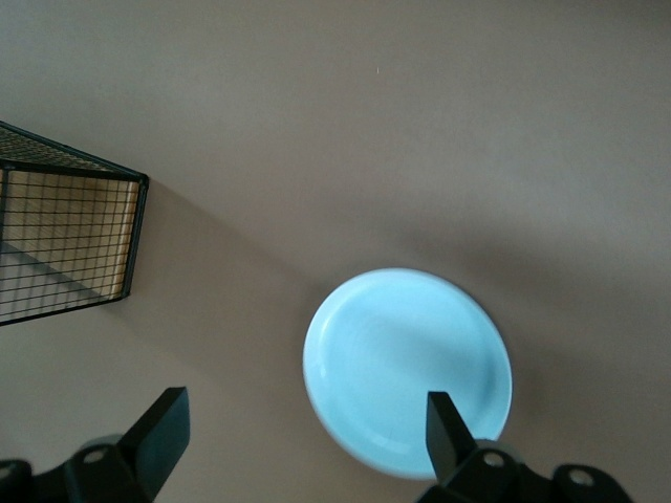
The z-distance from the camera to the point at (76, 372) is 55 centimeters.
The straight-line distance between the point at (169, 210) and the point at (571, 151) is 40 centimeters.
The front-to-back separation from the point at (522, 78) back to the point at (51, 312) is 11 centimeters.
Looking at the point at (169, 210) and the point at (619, 245), the camera sits closer to the point at (619, 245).
By my estimate, the point at (552, 281) is 32 centimeters from the camera.
